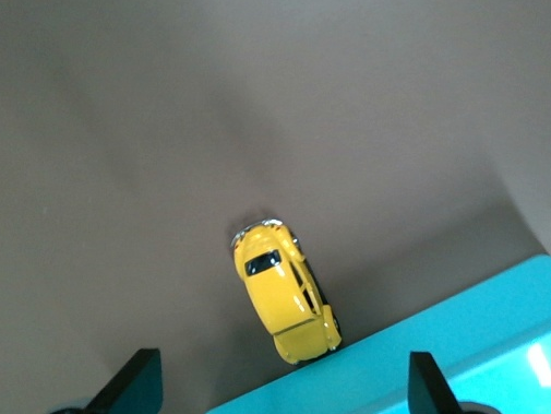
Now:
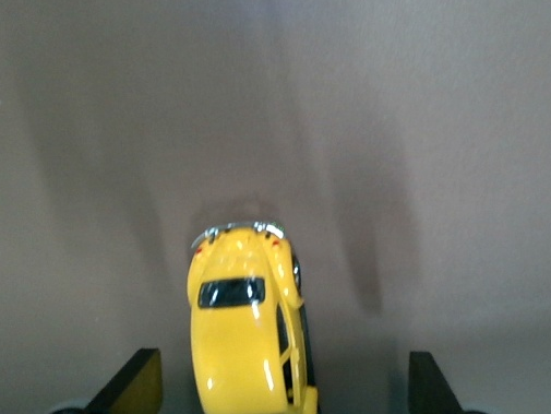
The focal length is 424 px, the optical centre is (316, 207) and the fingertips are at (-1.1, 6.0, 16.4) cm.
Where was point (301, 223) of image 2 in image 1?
[289, 212]
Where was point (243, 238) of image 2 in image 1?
[259, 231]
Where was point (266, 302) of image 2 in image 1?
[283, 262]
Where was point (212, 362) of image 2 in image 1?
[264, 303]
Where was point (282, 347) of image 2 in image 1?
[299, 284]
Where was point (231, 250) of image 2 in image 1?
[254, 240]
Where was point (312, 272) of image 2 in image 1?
[305, 238]
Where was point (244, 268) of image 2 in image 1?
[265, 247]
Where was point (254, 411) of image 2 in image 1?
[296, 322]
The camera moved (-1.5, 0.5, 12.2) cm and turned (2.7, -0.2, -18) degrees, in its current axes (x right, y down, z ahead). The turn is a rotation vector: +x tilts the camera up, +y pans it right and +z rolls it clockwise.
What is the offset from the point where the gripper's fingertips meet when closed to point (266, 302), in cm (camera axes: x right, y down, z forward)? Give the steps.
Same point in image 1: (283, 262)
Lens distortion: small
With the camera's turn undone = (283, 262) rotated by (-2.7, 0.2, 18) degrees = (266, 269)
Shift in y = 269 − 302 = -33 px
Pixels from centre = 269 − 207 = 62 px
Depth = (focal length × move down − pixels from centre × move ahead) / shift = (424 × 0.5 − 62 × 12.2) / (-33) = (212 − 756.4) / (-33) = -544.4 / (-33) = 16.5 cm
Right of the camera = (x − centre x) × depth / focal length = (266 − 316) × 16.5 / 424 = -1.9 cm
Down from the camera = (y − centre y) × depth / focal length = (302 − 207) × 16.5 / 424 = 3.7 cm
Offset = (right, down, depth) − fingertips = (-1.9, 3.7, 16.5) − (-1.1, 6.0, 16.4) = (-0.8, -2.3, 0.1) cm
Between the fingers? no
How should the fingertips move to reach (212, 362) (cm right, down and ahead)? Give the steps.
Same point in image 1: (264, 303)
Lens distortion: small
With the camera's turn undone = (264, 303) rotated by (-2.7, 0.2, 18) degrees = (234, 303)
Shift in y = 303 − 362 = -59 px
Pixels from centre = 303 − 207 = 96 px
Depth = (focal length × move down − pixels from centre × move ahead) / shift = (424 × 0.5 − 96 × 12.2) / (-59) = (212 − 1171.2) / (-59) = -959.2 / (-59) = 16.3 cm
Right of the camera = (x − centre x) × depth / focal length = (212 − 316) × 16.3 / 424 = -4.0 cm
Down from the camera = (y − centre y) × depth / focal length = (362 − 207) × 16.3 / 424 = 6.0 cm
Offset = (right, down, depth) − fingertips = (-4.0, 6.0, 16.3) − (-1.1, 6.0, 16.4) = (-2.9, 0.0, -0.1) cm
Between the fingers? maybe
